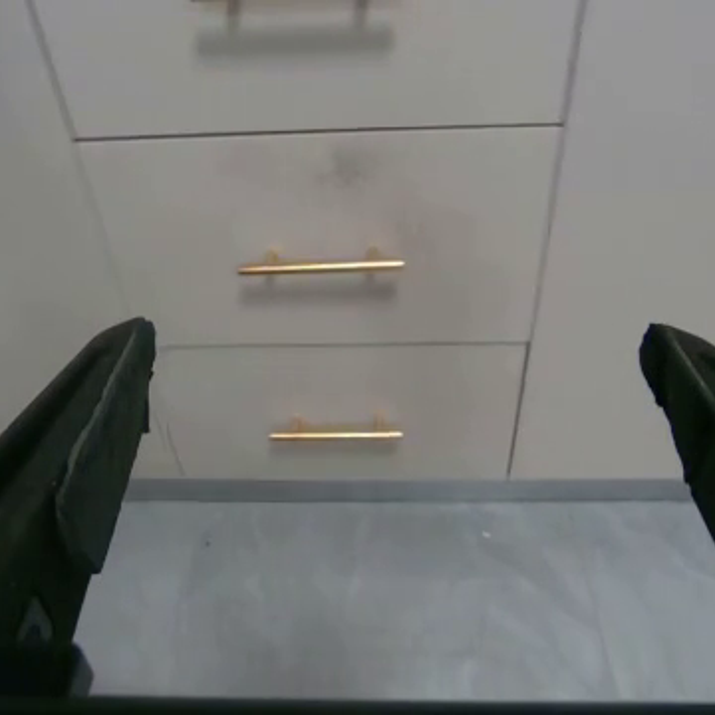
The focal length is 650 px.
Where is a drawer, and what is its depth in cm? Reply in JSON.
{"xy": [173, 66], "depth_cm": 51.6}
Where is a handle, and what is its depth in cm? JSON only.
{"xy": [372, 265], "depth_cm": 61.9}
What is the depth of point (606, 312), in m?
0.669
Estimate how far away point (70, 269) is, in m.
0.636
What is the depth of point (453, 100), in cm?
53.0
